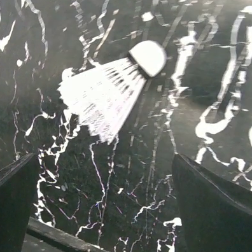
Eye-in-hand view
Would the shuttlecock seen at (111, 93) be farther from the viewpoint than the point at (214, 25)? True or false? True.
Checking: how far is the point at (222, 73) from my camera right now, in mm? Estimated at 210 mm.
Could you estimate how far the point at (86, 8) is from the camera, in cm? 22.6 cm.
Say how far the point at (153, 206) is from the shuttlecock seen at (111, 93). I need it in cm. I'd say 11.8 cm.
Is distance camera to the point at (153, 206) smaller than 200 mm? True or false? False.
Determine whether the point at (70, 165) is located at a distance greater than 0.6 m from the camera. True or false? False.
